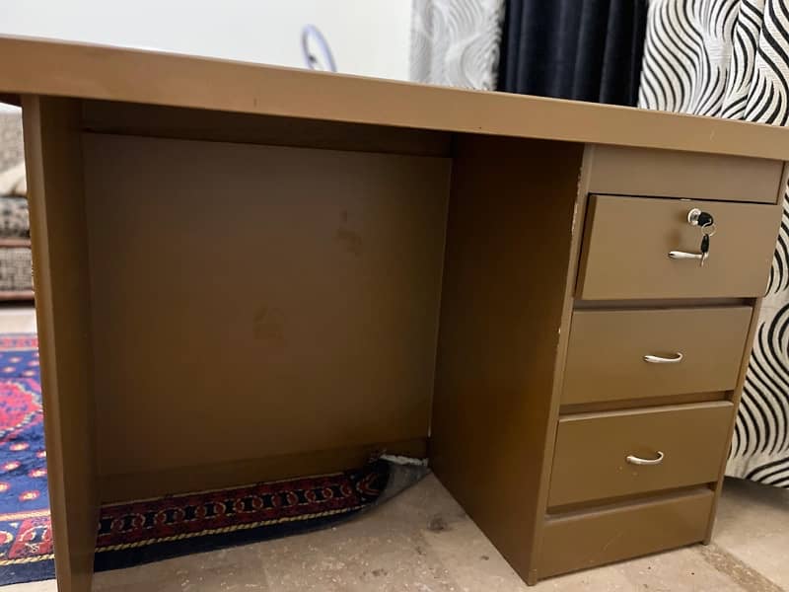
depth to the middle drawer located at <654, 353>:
1.51 metres
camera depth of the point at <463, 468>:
1.77 metres
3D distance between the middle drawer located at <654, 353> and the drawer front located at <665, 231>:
0.22 metres
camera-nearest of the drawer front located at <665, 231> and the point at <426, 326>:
The drawer front located at <665, 231>
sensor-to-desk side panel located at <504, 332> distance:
1.61 metres
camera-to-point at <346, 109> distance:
1.17 metres
